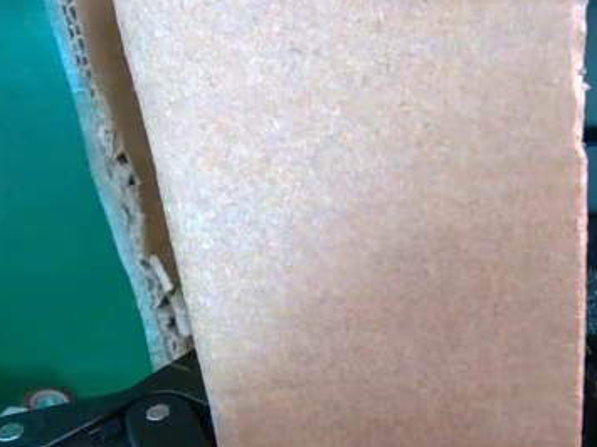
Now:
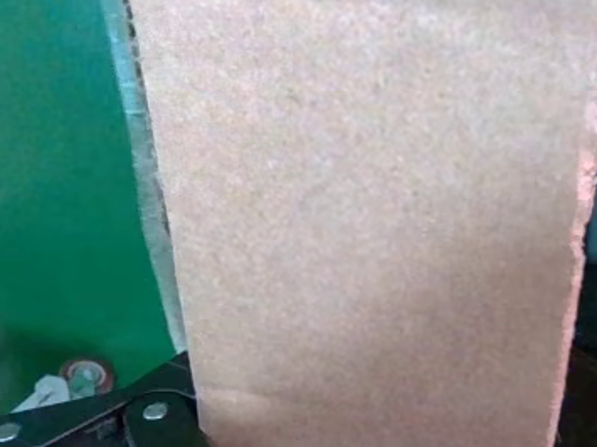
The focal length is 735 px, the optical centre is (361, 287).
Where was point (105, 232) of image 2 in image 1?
[51, 259]
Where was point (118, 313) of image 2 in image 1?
[73, 337]
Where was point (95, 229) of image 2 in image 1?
[41, 257]
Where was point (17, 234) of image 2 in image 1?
out of view
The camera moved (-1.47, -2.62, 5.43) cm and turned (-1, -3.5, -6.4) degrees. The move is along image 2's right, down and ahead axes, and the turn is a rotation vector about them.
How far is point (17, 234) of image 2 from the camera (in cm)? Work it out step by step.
In image 1: out of view, so can't triangulate
Depth by eye ≈ 97.5 cm
